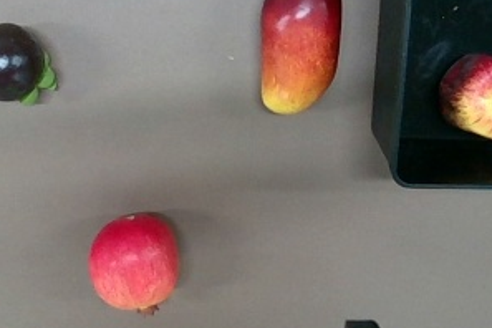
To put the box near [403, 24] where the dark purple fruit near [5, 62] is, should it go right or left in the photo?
left

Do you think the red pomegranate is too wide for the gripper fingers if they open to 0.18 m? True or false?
false

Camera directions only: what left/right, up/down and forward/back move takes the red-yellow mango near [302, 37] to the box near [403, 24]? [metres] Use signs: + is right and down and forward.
0.064, -0.006, -0.041

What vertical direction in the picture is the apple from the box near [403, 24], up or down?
down

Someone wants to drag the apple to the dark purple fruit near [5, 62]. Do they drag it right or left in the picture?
left

